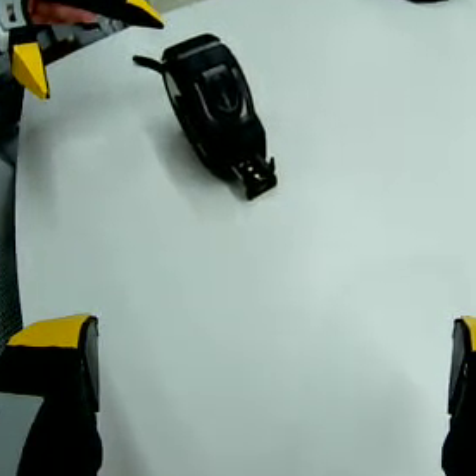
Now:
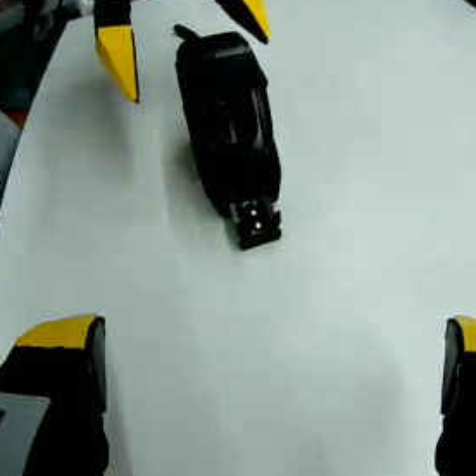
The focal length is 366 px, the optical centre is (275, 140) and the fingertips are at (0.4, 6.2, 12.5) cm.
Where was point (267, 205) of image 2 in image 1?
[261, 160]
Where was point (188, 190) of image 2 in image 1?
[187, 170]
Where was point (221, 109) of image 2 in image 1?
[214, 86]
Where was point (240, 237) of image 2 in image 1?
[246, 186]
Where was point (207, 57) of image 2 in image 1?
[189, 55]
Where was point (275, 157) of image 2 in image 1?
[258, 123]
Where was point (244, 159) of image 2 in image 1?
[235, 123]
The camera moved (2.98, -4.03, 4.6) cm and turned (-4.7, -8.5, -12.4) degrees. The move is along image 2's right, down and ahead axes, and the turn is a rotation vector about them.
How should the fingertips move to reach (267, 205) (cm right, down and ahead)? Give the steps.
Same point in image 1: (261, 160)
Lens distortion: small
With the camera's turn undone = (261, 160) rotated by (4.7, 8.5, 12.4) degrees = (314, 133)
Disparity in y = 133 - 205 = -72 px
Pixels from centre = 133 - 140 = -7 px
Depth = (focal length × move down - pixels from centre × move ahead) / disparity = (366 × (-4.03) - (-7) × 4.6) / (-72) = (-1474.98 - (-32.2)) / (-72) = -1442.78 / (-72) = 20.0 cm
Right of the camera = (x - centre x) × depth / focal length = (267 - 275) × 20.0 / 366 = -0.4 cm
Down from the camera = (y - centre y) × depth / focal length = (205 - 140) × 20.0 / 366 = 3.6 cm
From the fingertips = (right, down, depth) - fingertips = (-0.4, 3.6, 20.0) - (0.4, 6.2, 12.5) = (-0.8, -2.6, 7.5) cm
Between the fingers? no
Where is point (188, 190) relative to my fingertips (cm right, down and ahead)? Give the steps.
Same point in image 1: (187, 170)
Lens distortion: small
With the camera's turn undone = (187, 170) rotated by (4.7, 8.5, 12.4) degrees = (242, 126)
Disparity in y = 126 - 190 = -64 px
Pixels from centre = 126 - 140 = -14 px
Depth = (focal length × move down - pixels from centre × move ahead) / disparity = (366 × (-4.03) - (-14) × 4.6) / (-64) = (-1474.98 - (-64.4)) / (-64) = -1410.58 / (-64) = 22.0 cm
Right of the camera ≈ -5.4 cm
Down from the camera ≈ 3.1 cm
From the fingertips = (right, down, depth) - fingertips = (-5.4, 3.1, 22.0) - (0.4, 6.2, 12.5) = (-5.8, -3.1, 9.5) cm
Between the fingers? no
